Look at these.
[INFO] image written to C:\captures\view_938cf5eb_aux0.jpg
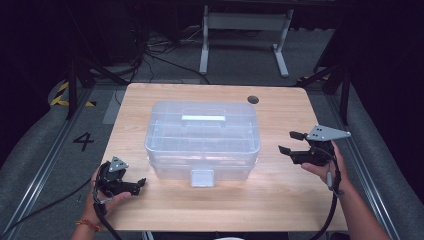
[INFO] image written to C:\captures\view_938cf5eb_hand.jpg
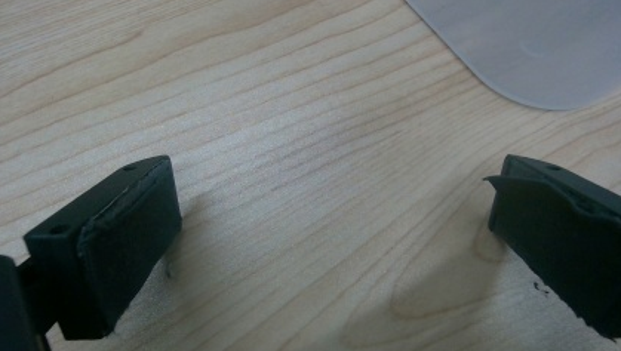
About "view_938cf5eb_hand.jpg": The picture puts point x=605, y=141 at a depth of 0.109 metres.
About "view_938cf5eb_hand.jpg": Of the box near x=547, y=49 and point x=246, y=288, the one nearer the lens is point x=246, y=288.
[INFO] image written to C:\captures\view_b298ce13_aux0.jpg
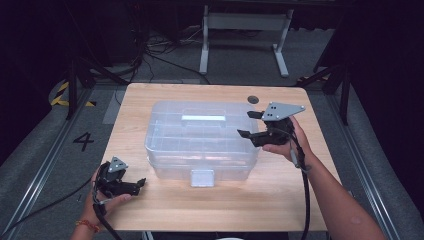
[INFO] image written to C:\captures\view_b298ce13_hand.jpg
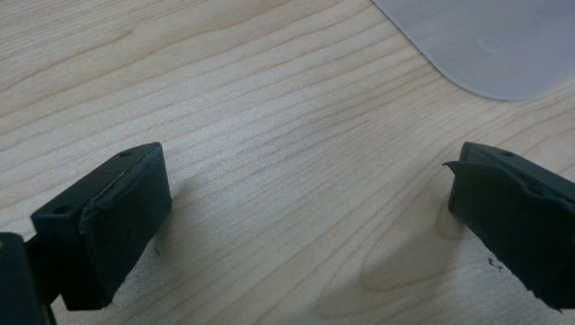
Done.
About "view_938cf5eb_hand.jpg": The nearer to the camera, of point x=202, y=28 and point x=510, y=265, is point x=510, y=265.
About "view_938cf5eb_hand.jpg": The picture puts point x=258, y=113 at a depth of 0.111 metres.
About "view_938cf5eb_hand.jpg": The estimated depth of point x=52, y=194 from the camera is 0.099 metres.
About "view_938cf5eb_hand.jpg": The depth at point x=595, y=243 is 0.060 metres.
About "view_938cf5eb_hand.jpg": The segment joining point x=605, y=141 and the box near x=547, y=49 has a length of 0.040 metres.
